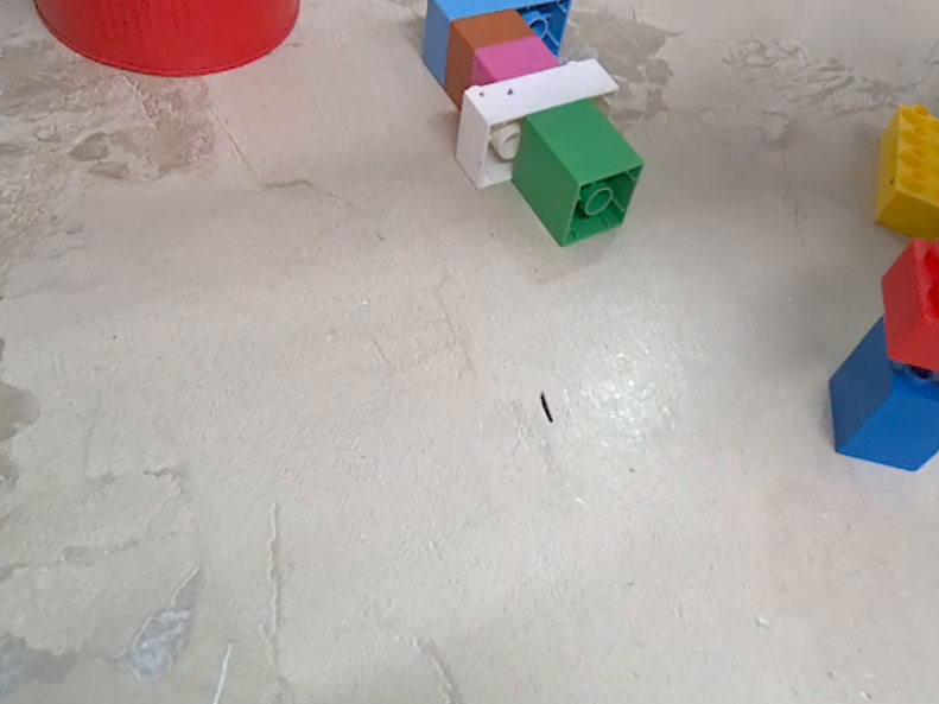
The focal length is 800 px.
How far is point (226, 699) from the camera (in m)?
0.206
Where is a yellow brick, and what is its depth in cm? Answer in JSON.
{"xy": [919, 183], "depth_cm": 36.0}
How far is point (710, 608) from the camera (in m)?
0.247
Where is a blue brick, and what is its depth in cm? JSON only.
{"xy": [902, 411], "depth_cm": 26.7}
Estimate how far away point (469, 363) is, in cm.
27.7
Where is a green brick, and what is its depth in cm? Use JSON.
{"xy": [578, 167], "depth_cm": 30.0}
